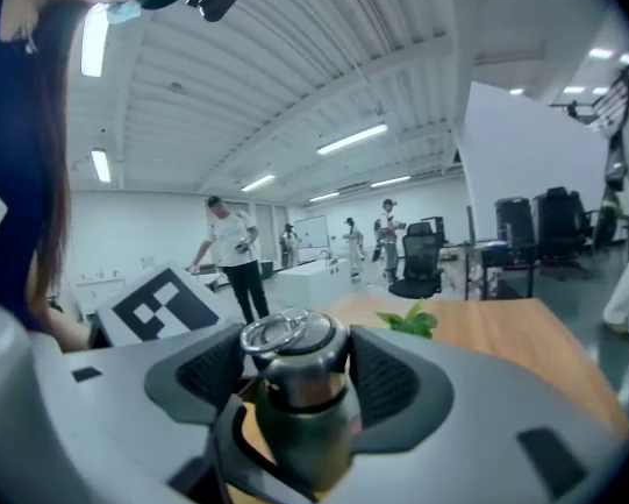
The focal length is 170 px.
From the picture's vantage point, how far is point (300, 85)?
4.952ft

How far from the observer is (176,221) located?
3.359m

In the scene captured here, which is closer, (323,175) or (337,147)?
(337,147)

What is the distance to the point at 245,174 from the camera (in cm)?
374.1

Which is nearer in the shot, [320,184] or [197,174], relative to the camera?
[197,174]

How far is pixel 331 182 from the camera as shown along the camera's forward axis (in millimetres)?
5275

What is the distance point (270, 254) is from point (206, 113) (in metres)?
4.100

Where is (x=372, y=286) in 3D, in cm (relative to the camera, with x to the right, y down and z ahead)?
(122.6, 73.9, 365.6)

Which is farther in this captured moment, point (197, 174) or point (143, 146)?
point (197, 174)

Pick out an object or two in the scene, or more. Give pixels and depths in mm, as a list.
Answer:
- brushed-steel screw lid (288, 340): 95 mm

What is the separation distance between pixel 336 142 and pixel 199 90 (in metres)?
2.087

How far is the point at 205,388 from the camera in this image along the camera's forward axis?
0.064 m

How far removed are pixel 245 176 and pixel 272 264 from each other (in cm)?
260.3

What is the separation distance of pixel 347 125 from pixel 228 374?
326.2cm

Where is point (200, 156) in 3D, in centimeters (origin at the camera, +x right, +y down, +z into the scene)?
(-204.4, -172.2, 251.2)

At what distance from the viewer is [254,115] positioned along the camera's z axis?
188.5cm

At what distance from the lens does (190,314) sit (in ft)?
0.299

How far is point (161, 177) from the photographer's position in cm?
275.0
